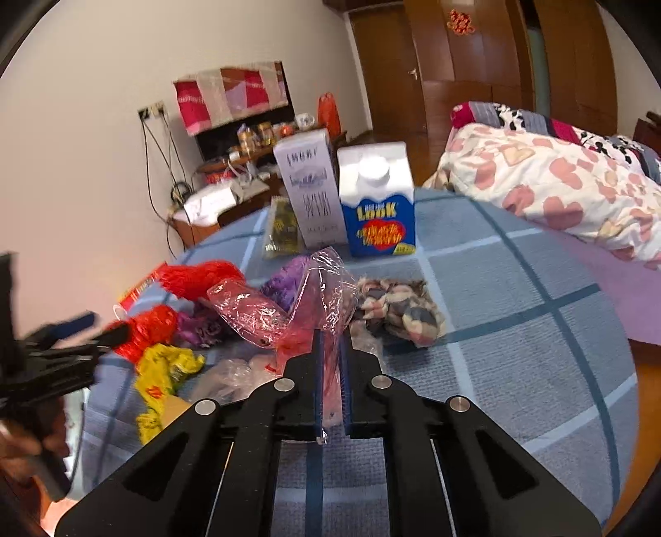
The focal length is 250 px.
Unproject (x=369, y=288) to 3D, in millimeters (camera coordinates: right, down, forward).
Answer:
(33, 14, 199)

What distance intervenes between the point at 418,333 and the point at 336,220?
0.17 meters

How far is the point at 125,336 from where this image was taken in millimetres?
162

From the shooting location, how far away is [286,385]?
0.247ft

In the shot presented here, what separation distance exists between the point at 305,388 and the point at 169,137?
5.173 ft

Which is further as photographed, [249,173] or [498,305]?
[249,173]

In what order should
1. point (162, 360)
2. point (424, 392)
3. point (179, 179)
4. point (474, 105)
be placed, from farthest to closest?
point (179, 179), point (474, 105), point (162, 360), point (424, 392)

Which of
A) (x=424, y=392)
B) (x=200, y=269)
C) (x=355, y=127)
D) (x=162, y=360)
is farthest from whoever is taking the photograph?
(x=355, y=127)

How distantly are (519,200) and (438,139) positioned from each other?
2.82 meters

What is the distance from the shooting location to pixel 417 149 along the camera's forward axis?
269.7 cm

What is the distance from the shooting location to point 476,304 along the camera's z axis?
192 millimetres

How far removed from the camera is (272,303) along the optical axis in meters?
0.16

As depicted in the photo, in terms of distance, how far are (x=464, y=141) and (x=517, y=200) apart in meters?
0.64

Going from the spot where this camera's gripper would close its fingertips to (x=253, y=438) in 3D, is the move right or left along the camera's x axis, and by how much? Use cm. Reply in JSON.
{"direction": "left", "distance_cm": 2.0}

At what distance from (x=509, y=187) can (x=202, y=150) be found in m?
1.45

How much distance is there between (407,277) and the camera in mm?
238

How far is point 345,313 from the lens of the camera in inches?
4.70

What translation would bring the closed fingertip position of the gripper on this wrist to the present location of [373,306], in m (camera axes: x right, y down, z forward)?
(0.032, -0.011, 0.052)

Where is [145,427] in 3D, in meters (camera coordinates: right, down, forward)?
(-0.144, 0.123, 0.134)

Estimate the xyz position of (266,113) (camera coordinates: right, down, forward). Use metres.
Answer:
(-0.420, -1.096, 1.493)

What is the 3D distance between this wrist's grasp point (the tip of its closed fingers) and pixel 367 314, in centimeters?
5.9

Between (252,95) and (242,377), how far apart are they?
1748mm

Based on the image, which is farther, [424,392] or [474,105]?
[474,105]

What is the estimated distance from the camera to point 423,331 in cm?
14.9

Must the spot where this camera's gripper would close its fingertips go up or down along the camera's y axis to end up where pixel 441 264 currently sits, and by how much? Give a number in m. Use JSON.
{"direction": "up", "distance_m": 0.043}

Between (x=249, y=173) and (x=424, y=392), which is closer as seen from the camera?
(x=424, y=392)

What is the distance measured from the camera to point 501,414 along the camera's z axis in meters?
0.12
